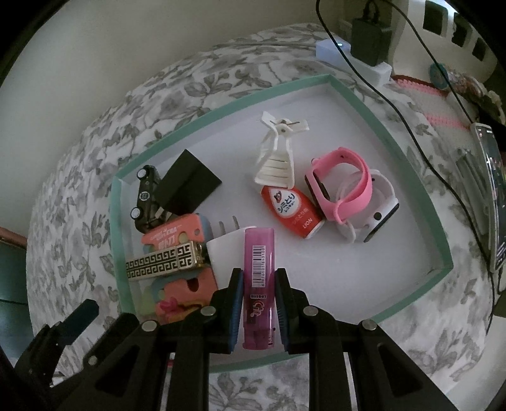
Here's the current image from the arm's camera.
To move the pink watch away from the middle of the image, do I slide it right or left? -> right
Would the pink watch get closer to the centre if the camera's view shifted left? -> no
